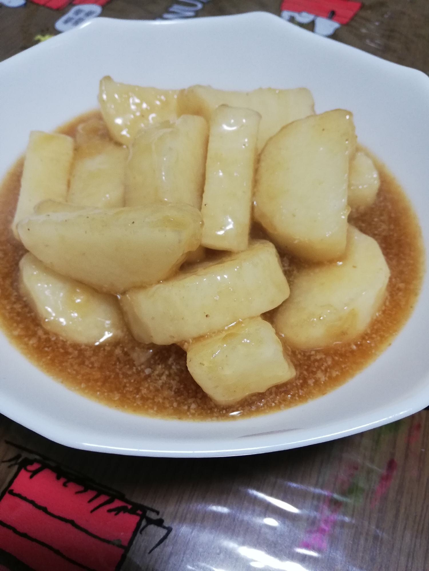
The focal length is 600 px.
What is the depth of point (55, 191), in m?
0.269
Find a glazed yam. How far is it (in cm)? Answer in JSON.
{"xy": [114, 243], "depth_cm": 20.8}
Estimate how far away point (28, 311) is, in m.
0.252
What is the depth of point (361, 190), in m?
0.281
